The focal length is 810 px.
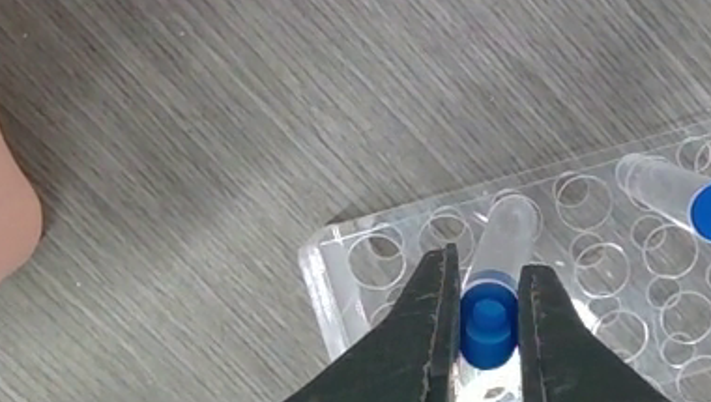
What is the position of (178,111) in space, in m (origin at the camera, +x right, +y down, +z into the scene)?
(-0.051, -0.027, 0.251)

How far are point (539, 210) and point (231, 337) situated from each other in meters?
0.102

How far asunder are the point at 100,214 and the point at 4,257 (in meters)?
0.034

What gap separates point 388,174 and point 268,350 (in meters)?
0.066

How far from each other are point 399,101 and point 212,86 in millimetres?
55

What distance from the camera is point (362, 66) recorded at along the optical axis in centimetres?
24.1

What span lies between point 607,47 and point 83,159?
159 mm

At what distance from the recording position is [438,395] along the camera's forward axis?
9.0 cm

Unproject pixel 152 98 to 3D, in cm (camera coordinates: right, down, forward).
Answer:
(-5.8, -3.0, 25.1)

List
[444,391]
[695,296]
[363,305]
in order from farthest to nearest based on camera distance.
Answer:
[363,305], [695,296], [444,391]

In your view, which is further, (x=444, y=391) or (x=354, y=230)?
(x=354, y=230)

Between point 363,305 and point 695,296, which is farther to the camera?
point 363,305

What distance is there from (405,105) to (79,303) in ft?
0.380

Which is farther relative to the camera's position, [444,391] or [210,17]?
[210,17]

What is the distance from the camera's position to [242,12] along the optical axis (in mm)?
244

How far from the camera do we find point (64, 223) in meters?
0.261

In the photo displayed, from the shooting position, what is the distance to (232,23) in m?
0.245

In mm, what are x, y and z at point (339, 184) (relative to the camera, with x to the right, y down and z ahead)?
(-4, -5, 247)

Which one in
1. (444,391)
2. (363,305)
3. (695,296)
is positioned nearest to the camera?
(444,391)

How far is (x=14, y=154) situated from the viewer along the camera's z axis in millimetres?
260

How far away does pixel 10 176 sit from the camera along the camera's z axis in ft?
0.798

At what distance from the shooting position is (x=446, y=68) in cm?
23.8

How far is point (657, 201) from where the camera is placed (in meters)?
0.218
